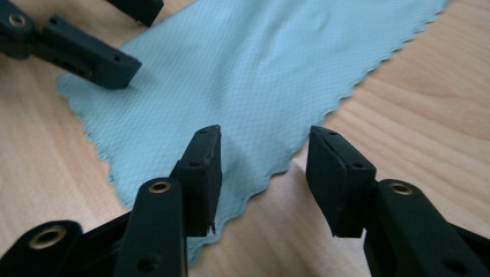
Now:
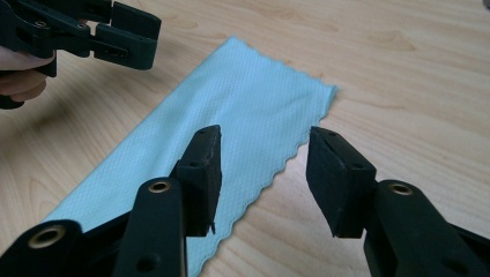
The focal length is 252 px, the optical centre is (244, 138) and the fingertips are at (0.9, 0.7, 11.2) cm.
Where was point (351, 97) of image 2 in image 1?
[468, 2]
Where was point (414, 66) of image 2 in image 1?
out of view
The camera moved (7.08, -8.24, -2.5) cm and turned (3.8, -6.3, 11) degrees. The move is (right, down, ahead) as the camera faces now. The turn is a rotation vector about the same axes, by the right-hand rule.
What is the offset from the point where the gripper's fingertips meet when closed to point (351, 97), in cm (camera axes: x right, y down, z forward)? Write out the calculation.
In image 1: (468, 2)
Lens distortion: small
With the camera's turn undone = (468, 2) rotated by (-3.8, 6.3, -11) degrees = (480, -35)
Disparity in y = -35 - 97 = -132 px
Pixels from centre = -35 - 138 = -173 px
Depth = (focal length * move down - pixels from centre * move ahead) / disparity = (252 * (-8.24) - (-173) * (-2.5)) / (-132) = (-2076.48 - 432.5) / (-132) = -2508.98 / (-132) = 19.0 cm
Right of the camera = (x - centre x) * depth / focal length = (351 - 244) * 19.0 / 252 = 8.1 cm
Down from the camera = (y - centre y) * depth / focal length = (97 - 138) * 19.0 / 252 = -3.1 cm
From the fingertips = (right, down, depth) - fingertips = (8.1, -3.1, 19.0) - (0.9, 0.7, 11.2) = (7.2, -3.8, 7.8) cm
Between the fingers? no
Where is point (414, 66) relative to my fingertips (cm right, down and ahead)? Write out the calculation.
In image 1: out of view, so can't triangulate
Depth: about 19.5 cm
Right of the camera = (x - centre x) * depth / focal length = (414 - 244) * 19.5 / 252 = 13.2 cm
Down from the camera = (y - centre y) * depth / focal length = (66 - 138) * 19.5 / 252 = -5.6 cm
From the fingertips = (right, down, depth) - fingertips = (13.2, -5.6, 19.5) - (0.9, 0.7, 11.2) = (12.3, -6.3, 8.3) cm
Between the fingers? no
